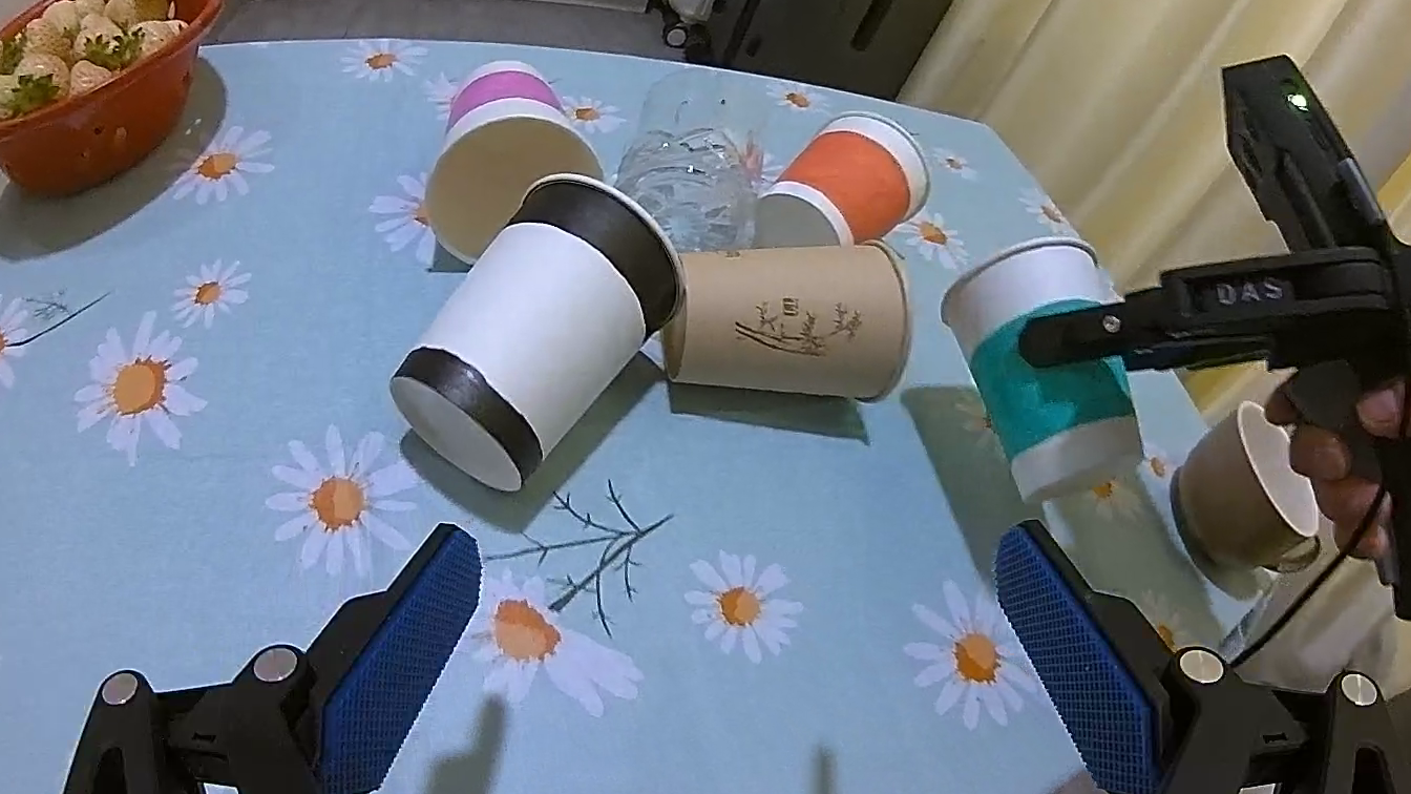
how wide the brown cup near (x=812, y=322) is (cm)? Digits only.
5.6
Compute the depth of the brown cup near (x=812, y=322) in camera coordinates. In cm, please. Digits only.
24.1
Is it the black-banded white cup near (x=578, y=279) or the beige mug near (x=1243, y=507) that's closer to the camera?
black-banded white cup
